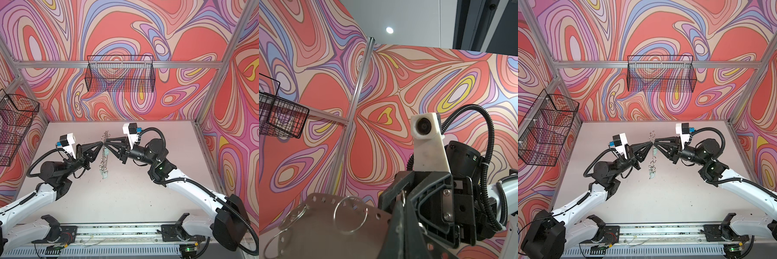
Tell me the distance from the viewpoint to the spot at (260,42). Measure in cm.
48.7
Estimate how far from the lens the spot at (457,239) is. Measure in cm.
14.3
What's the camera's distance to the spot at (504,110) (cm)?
62.3
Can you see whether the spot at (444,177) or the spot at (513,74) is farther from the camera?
spot at (513,74)
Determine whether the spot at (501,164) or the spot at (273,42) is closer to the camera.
spot at (273,42)
